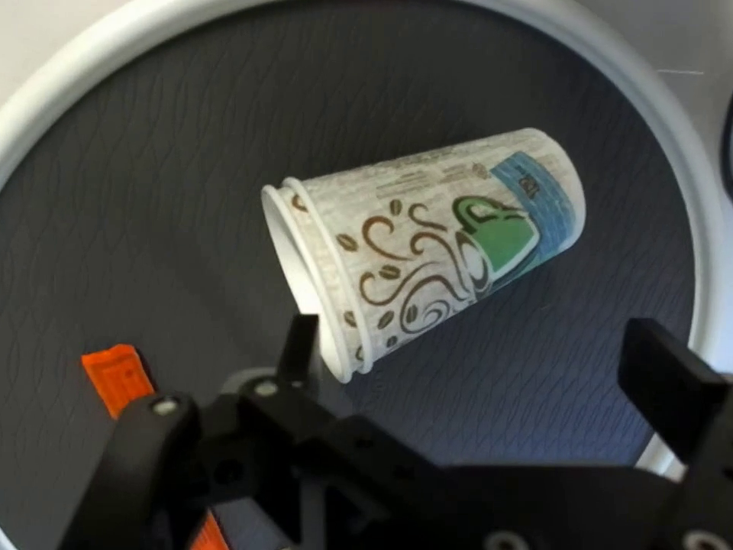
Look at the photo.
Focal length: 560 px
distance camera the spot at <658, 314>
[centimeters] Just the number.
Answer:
35.1
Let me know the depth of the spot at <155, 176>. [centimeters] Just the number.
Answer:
25.1
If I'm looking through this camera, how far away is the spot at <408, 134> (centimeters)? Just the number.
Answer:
27.1
